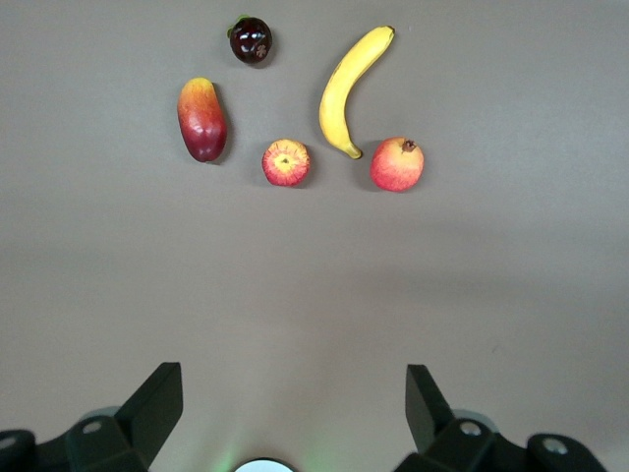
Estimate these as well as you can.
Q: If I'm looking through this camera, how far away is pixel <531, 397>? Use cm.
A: I'd estimate 67.7 cm.
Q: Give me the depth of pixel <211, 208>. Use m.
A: Pixel <211, 208> sits about 0.627 m away.
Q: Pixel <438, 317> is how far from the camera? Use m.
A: 0.652 m from the camera.
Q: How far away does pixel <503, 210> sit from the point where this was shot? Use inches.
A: I'd estimate 24.1 in.
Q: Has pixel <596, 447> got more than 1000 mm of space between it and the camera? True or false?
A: False
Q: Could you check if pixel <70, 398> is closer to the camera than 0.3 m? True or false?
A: False
